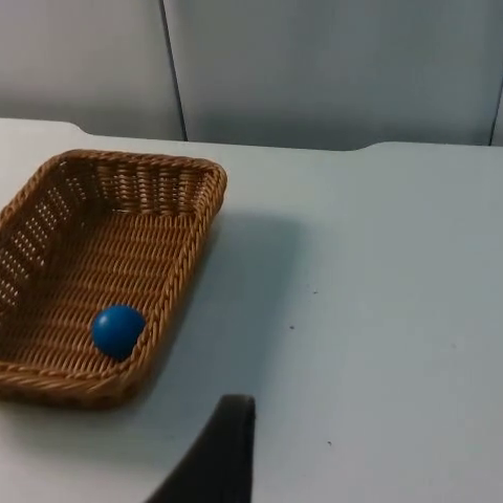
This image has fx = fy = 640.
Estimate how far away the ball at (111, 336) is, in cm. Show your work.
Real size ≈ 4.3 cm
Endpoints: (103, 354), (128, 305)
Size in pixels = √((128 − 103)² + (354 − 305)²) = 55 px
Depth = focal length × real size / size in pixels = 640 × 4.3 / 55 = 50.0 cm
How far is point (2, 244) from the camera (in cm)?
56.3
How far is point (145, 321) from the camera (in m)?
0.52
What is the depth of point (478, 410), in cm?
46.2
